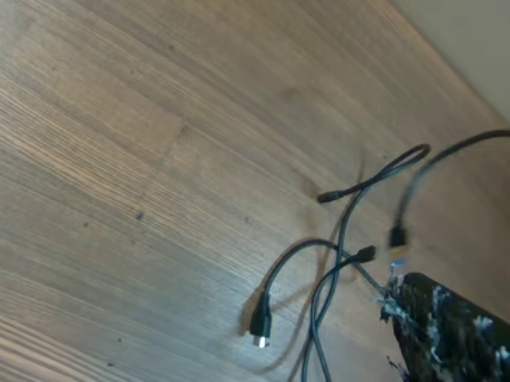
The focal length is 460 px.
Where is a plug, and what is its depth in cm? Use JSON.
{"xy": [259, 323], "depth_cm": 47.4}
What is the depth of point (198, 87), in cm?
44.9
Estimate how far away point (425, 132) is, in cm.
59.7
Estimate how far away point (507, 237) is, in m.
0.676
